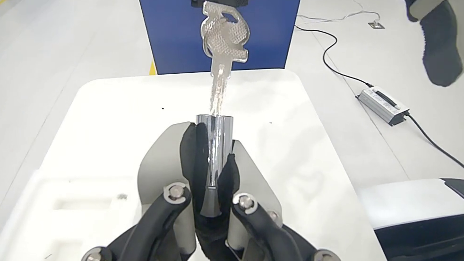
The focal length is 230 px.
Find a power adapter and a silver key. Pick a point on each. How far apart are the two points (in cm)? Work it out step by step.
Power adapter: at (374, 98), depth ~ 133.2 cm
Silver key: at (223, 37), depth ~ 12.3 cm
Gap in the image plane ~ 100.0 cm
Depth gap = 133.2 - 12.3 = 120.9 cm
Total distance = sqrt(gap in the image plane**2 + depth gap**2) = sqrt(100.0**2 + 120.9**2) = 156.9 cm
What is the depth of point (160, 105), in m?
0.55
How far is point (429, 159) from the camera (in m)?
1.13
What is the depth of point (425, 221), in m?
0.59
